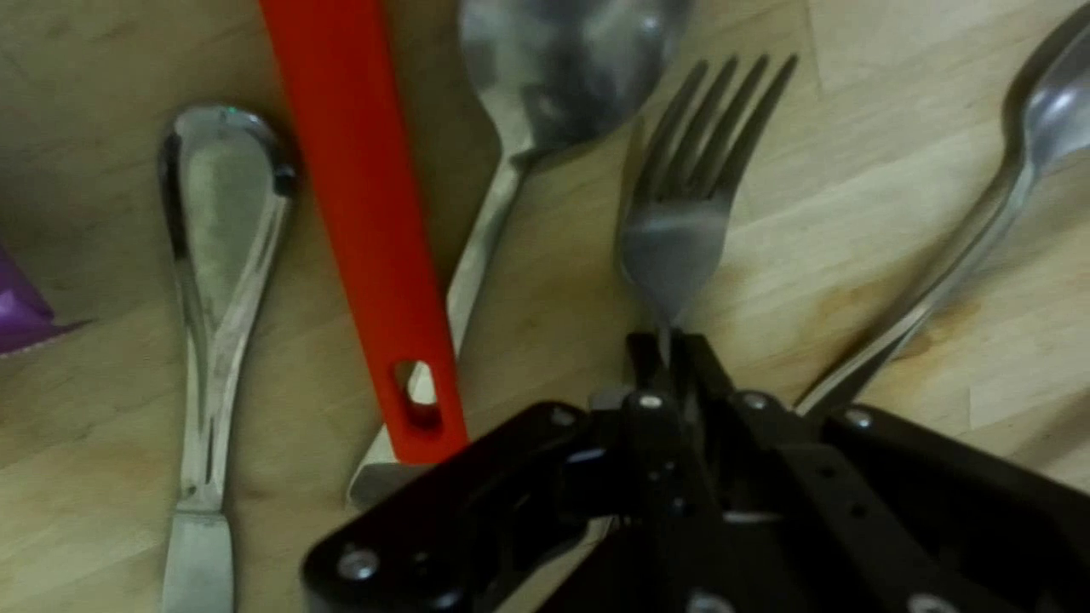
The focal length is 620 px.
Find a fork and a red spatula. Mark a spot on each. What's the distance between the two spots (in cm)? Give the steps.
Fork: pixel (679, 234), depth: about 15.1 cm
Red spatula: pixel (358, 196), depth: about 12.5 cm
Difference in the image plane: about 7.0 cm
Depth difference = 15.1 - 12.5 = 2.6 cm
Total distance = sqrt(difference in the image plane^2 + depth difference^2) = sqrt(7.0^2 + 2.6^2) = 7.5 cm
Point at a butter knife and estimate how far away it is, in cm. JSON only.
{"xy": [198, 546], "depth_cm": 18.9}
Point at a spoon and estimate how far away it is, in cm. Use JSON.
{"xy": [580, 69], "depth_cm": 11.9}
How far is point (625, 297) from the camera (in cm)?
16.3
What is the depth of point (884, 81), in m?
0.14
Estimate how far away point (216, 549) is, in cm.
19.1
